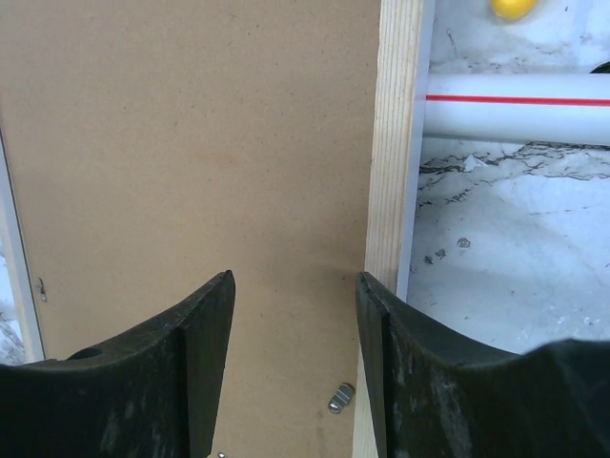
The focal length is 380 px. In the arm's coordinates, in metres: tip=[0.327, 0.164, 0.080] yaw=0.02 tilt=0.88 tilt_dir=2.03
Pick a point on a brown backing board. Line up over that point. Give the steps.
Brown backing board: pixel (187, 143)
Where the gripper would land: (329, 266)
Offset right in the image ≈ -0.081 m
Offset up in the image ≈ 0.064 m
Image right, in the arm's axes = (cos(yaw), sin(yaw)) = (cos(0.02), sin(0.02)) = (1.000, 0.020)
Image up, in the arm's axes = (-sin(yaw), cos(yaw)) = (-0.020, 1.000)
Move = offset right · image right + offset up · image up = -0.081 · (1.000, 0.020) + 0.064 · (-0.020, 1.000) = (-0.082, 0.062) m
Goal = tip + move = (0.327, 0.164) + (-0.082, 0.062) = (0.245, 0.226) m
Length of the move = √((-0.082)² + 0.062²) = 0.103 m
Lined up before the move (within 0.02 m)? 0.103 ≥ 0.02, so no
